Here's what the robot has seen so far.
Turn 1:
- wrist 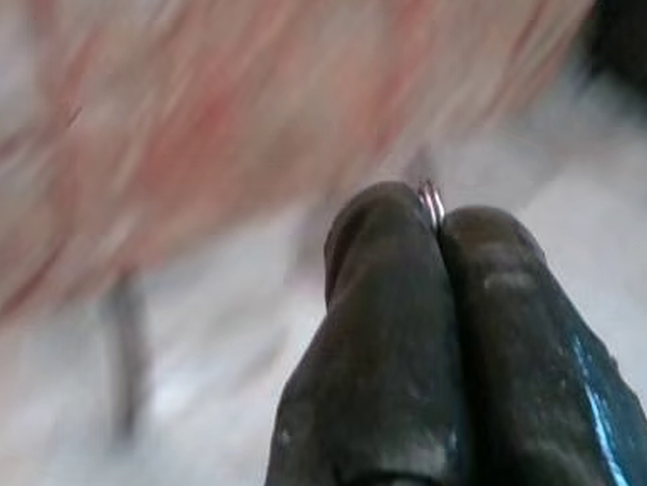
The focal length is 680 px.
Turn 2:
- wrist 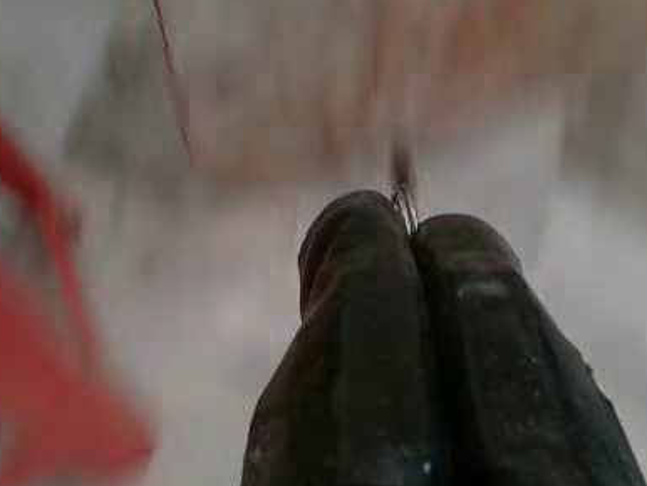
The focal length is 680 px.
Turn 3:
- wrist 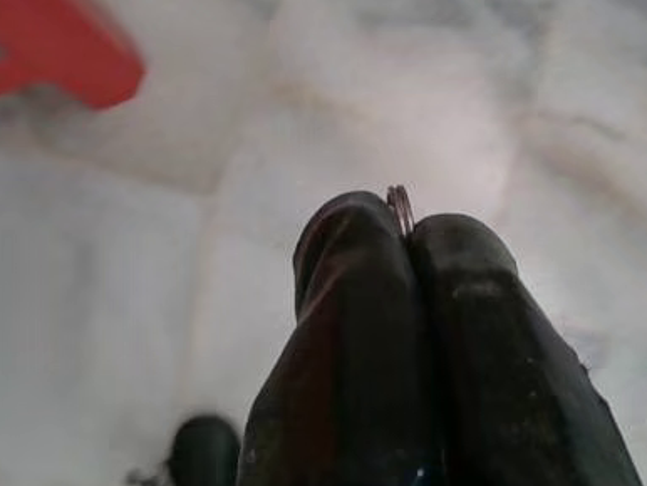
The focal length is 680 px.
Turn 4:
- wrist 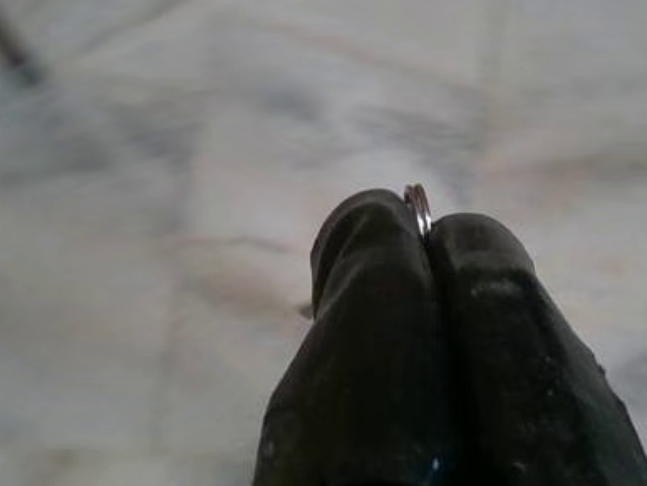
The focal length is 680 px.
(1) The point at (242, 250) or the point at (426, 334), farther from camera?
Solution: the point at (242, 250)
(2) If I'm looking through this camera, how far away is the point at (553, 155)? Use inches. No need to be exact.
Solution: 28 inches
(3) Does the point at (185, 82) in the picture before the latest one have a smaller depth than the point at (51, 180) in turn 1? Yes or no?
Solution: no
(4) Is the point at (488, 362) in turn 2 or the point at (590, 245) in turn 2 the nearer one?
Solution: the point at (488, 362) in turn 2
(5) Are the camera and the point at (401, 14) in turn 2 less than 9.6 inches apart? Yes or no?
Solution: no
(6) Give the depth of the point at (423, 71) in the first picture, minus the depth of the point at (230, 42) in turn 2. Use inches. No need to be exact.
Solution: 11 inches
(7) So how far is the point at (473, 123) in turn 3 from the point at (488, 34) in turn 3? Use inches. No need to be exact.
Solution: 4 inches
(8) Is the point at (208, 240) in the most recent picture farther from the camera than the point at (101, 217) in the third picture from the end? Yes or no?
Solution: no
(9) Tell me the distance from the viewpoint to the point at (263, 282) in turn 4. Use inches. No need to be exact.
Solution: 26 inches
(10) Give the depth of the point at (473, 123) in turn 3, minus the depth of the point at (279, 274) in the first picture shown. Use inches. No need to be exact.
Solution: -11 inches
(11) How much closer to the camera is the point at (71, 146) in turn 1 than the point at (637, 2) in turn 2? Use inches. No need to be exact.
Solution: 3 inches
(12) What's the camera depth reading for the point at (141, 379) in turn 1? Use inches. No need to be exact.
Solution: 32 inches
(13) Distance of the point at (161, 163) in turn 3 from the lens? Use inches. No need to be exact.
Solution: 25 inches
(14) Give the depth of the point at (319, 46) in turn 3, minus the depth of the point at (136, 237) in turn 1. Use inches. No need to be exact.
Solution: 3 inches
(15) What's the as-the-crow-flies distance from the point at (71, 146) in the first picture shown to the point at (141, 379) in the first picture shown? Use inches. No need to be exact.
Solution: 17 inches
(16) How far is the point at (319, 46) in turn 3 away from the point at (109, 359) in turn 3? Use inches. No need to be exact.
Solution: 14 inches
